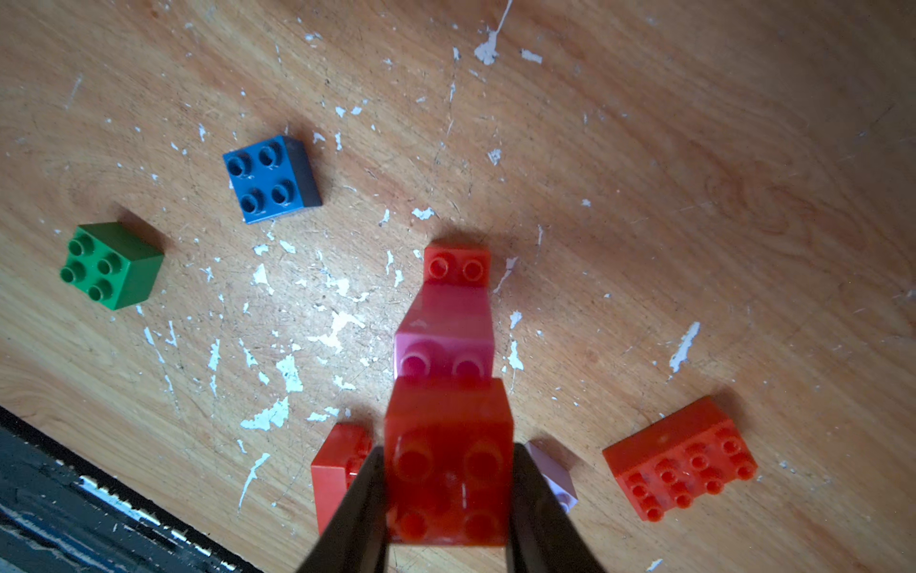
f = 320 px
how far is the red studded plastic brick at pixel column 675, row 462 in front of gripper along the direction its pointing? 4.8 cm
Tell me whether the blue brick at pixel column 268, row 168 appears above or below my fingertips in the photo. above
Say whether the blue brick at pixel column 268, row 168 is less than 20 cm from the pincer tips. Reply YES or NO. YES
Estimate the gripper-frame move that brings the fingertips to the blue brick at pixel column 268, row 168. 8.5 cm left, then 6.4 cm up, then 9.3 cm forward
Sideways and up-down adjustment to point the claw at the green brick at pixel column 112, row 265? 17.4 cm left, then 2.0 cm up
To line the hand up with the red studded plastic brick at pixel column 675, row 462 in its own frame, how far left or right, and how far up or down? 11.8 cm right, then 6.6 cm down
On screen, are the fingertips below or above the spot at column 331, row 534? above
